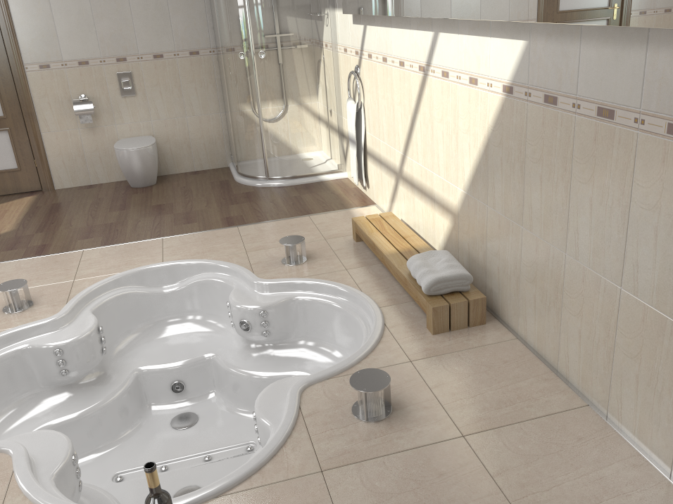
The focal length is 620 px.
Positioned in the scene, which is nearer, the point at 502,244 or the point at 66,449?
the point at 66,449

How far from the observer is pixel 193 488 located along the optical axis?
9.51 feet

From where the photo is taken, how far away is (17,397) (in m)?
3.09

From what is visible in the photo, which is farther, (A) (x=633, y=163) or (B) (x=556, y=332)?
(B) (x=556, y=332)

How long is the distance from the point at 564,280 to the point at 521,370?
1.38 ft

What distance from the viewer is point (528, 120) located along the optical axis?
235cm

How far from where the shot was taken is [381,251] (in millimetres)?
3339

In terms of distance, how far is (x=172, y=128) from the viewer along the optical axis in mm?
5586

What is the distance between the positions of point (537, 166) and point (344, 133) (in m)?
2.89

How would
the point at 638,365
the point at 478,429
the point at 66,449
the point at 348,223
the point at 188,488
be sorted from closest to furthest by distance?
1. the point at 638,365
2. the point at 478,429
3. the point at 66,449
4. the point at 188,488
5. the point at 348,223

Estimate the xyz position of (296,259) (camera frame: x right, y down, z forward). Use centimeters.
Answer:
(-23, 4, 361)

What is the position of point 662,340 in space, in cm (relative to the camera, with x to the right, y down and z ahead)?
(96, 26, 184)

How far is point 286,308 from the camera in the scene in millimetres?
3333

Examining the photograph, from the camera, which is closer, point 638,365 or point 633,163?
point 633,163

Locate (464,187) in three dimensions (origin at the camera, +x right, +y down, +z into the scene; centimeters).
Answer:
(62, -31, 300)

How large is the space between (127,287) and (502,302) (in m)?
2.13

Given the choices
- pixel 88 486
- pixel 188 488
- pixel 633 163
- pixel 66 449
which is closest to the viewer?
pixel 633 163

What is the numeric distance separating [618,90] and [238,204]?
331 centimetres

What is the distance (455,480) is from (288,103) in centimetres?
358

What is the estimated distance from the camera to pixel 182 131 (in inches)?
221

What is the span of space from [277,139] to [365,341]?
2.59 m

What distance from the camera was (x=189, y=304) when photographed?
3758 mm

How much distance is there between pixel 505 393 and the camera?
2.34m
